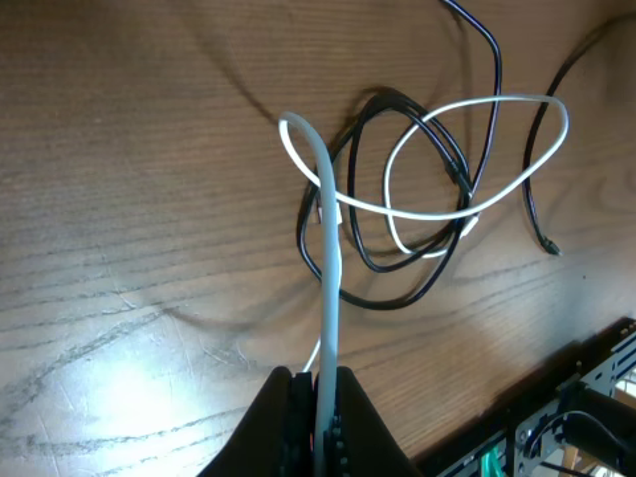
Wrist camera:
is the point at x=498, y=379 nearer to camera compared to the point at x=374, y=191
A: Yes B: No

B

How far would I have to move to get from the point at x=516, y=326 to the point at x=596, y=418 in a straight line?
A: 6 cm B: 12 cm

B

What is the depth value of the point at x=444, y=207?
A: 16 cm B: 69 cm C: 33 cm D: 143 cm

C

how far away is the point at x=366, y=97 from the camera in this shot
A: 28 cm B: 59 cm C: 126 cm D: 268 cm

A

